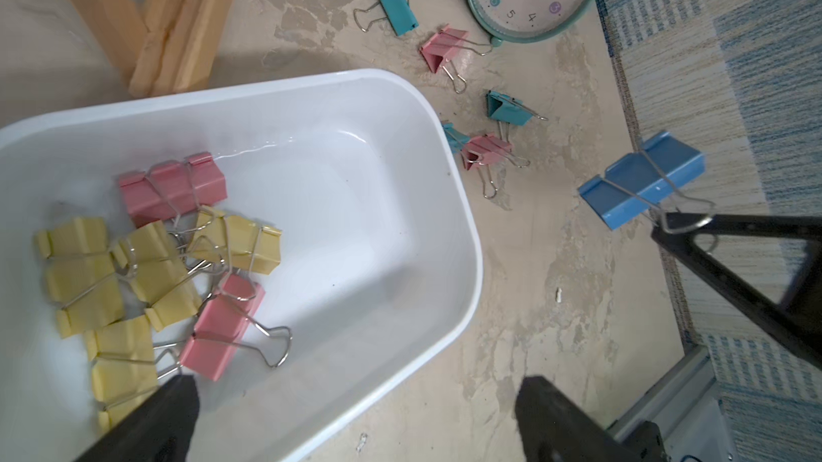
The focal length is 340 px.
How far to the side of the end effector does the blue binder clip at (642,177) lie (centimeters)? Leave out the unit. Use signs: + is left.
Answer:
-15
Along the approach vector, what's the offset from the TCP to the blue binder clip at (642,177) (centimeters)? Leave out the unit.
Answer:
11
